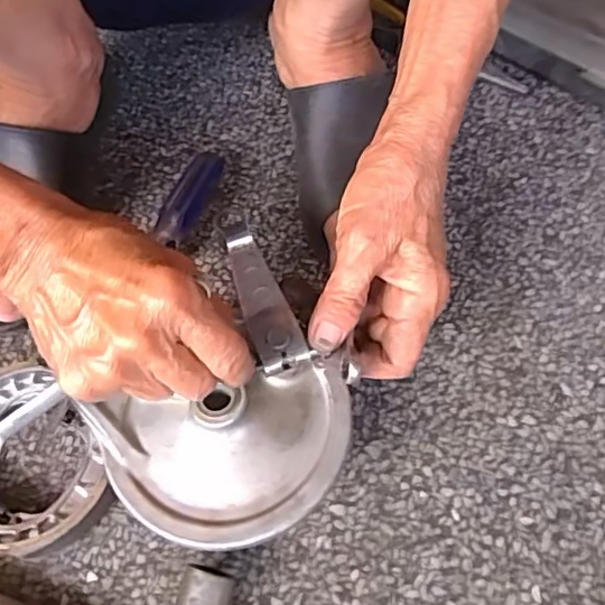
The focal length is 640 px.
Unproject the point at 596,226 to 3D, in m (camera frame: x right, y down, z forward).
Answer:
(0.203, -0.054, 0.468)

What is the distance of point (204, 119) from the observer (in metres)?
0.501

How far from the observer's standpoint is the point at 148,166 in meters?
0.476

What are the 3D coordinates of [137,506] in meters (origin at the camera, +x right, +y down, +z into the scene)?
(-0.084, 0.102, 0.317)

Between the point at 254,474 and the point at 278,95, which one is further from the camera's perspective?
the point at 278,95

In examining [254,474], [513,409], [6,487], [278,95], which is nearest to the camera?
[254,474]

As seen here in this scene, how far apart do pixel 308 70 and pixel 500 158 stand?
6.69 inches

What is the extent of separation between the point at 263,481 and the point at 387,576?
9.1cm

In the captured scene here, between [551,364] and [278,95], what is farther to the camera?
[278,95]

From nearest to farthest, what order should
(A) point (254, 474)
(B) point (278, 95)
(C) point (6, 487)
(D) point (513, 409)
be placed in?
(A) point (254, 474) → (C) point (6, 487) → (D) point (513, 409) → (B) point (278, 95)

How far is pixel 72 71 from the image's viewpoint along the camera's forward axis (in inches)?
15.12

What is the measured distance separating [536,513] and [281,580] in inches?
5.72

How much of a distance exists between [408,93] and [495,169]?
6.98 inches

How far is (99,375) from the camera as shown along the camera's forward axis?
10.42 inches

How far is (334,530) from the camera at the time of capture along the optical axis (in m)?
0.361

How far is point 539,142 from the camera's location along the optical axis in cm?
50.4

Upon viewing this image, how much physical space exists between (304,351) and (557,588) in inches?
7.20

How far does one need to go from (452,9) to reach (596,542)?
29.2cm

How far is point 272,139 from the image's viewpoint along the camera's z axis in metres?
0.495

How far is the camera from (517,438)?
39.2 centimetres

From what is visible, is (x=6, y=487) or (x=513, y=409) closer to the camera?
(x=6, y=487)

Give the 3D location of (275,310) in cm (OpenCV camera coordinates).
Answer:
(-1.6, 0.4, 34.6)

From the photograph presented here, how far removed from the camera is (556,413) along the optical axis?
0.400 metres
